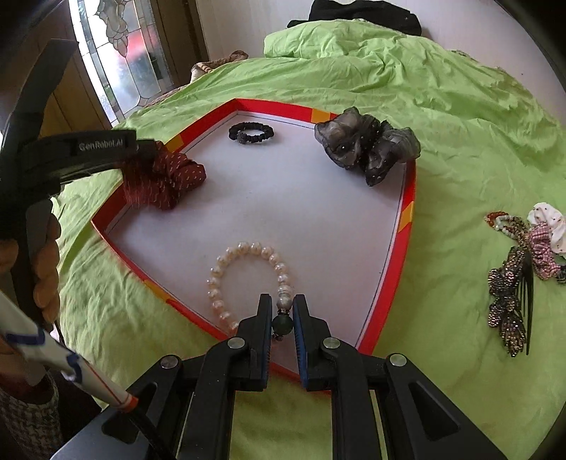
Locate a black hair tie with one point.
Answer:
(251, 132)

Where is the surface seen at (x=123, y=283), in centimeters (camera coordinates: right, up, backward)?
(-13.4, -3.4, -15.1)

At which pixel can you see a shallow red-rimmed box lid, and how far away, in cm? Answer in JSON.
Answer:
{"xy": [269, 108], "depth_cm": 26.8}

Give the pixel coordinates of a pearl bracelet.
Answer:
(244, 279)

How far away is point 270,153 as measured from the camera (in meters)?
0.226

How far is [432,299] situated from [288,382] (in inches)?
4.80

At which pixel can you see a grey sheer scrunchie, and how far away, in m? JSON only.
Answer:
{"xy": [364, 143], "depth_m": 0.178}

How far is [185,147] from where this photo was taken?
0.796 feet

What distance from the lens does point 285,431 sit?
0.093 m

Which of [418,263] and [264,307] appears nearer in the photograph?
[264,307]

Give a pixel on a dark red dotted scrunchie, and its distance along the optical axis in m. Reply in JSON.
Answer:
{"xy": [173, 178], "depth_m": 0.180}

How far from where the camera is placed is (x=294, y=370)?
0.380 feet

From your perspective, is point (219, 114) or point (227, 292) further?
point (219, 114)

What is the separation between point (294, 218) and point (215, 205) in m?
0.072

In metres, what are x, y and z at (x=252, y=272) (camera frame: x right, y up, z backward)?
(-0.019, -0.020, -0.151)

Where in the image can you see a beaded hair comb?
(509, 297)

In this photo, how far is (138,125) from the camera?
0.318m

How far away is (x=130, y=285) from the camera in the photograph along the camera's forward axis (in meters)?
0.151

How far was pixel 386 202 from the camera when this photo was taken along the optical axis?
0.181 meters

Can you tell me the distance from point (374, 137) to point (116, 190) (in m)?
0.271

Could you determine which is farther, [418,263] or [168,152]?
[168,152]

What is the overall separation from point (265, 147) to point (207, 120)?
0.346 feet

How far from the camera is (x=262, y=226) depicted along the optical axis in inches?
6.84
